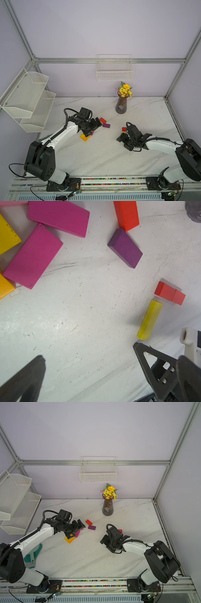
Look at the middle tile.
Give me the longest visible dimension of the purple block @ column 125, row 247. around 59 mm
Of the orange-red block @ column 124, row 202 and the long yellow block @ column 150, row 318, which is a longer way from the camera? The long yellow block.
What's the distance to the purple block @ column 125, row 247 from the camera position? I'd estimate 198 mm.
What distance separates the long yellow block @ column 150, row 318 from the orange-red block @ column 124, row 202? Roughly 221 mm.
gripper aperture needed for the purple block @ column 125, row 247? I'd put it at 33 mm.
